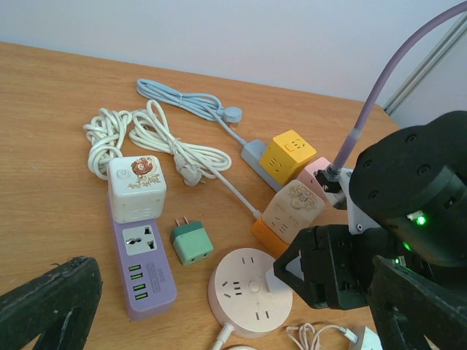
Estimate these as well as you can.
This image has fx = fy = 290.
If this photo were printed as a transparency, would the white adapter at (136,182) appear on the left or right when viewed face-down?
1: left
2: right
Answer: 2
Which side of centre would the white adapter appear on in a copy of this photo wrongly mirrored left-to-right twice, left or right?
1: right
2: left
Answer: 2
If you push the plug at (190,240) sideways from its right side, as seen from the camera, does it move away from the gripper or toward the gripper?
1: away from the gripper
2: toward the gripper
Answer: 1
